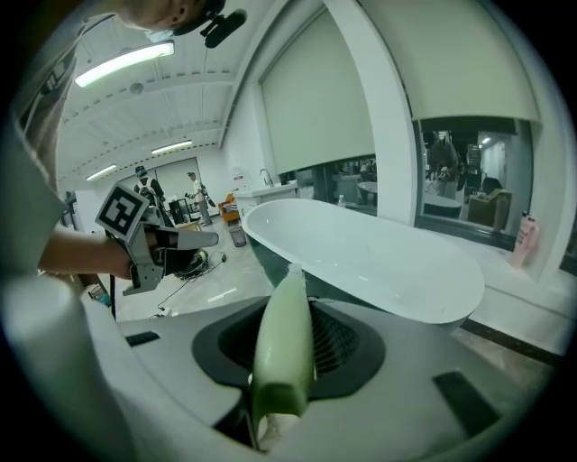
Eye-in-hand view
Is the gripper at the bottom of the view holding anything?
No clearly separate object can be seen in its grip, just a pale green finger-like piece pointing forward.
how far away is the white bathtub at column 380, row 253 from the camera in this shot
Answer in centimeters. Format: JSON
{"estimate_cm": 73.4}
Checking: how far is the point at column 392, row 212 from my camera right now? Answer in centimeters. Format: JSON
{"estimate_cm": 68.4}
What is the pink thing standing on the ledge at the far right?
A pink bottle
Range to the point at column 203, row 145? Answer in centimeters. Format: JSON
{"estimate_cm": 439.6}
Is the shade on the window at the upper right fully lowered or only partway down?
Only partway down
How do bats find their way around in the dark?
Many bats use echolocation, making high-pitched calls and listening for the echoes.
